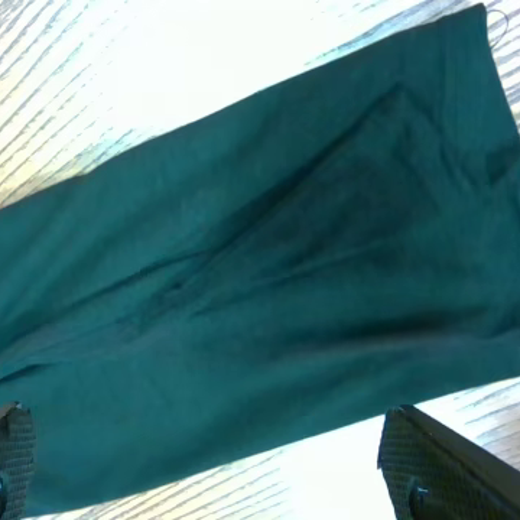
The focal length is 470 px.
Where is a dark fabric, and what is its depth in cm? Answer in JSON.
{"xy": [305, 267], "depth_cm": 26.5}
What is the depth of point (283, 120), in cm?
24.5
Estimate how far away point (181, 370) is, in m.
0.301
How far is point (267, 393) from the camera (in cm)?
29.4
